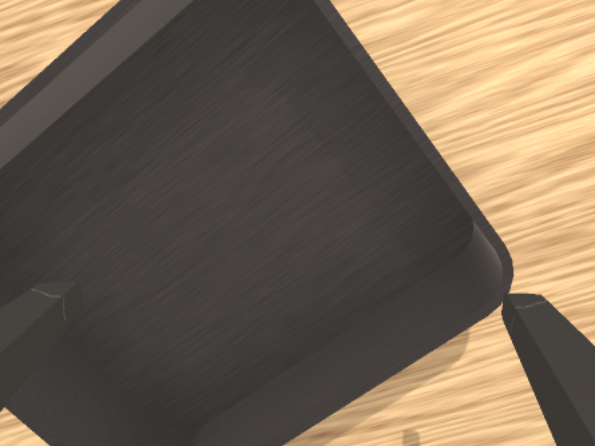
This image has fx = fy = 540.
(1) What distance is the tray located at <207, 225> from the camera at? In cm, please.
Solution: 21.6 centimeters
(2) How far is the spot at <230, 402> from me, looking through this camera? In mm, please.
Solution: 244 millimeters
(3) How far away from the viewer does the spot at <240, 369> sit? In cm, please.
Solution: 23.7 centimeters
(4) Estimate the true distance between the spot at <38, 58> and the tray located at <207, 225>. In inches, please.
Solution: 3.3 inches
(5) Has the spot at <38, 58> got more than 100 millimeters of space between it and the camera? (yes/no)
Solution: yes
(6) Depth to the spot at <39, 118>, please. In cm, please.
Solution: 18.7 centimeters
